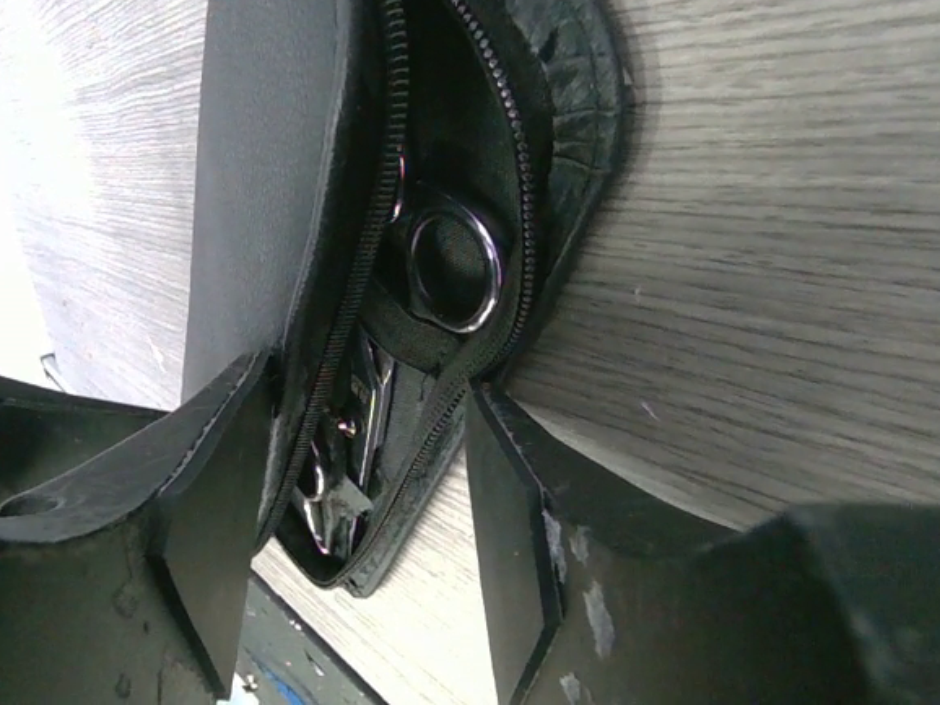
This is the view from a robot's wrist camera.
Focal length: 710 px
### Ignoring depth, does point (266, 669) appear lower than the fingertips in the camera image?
Yes.

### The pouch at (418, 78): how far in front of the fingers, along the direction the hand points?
3.4cm.

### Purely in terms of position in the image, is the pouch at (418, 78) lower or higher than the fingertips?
Higher.

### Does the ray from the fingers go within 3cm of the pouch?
No.

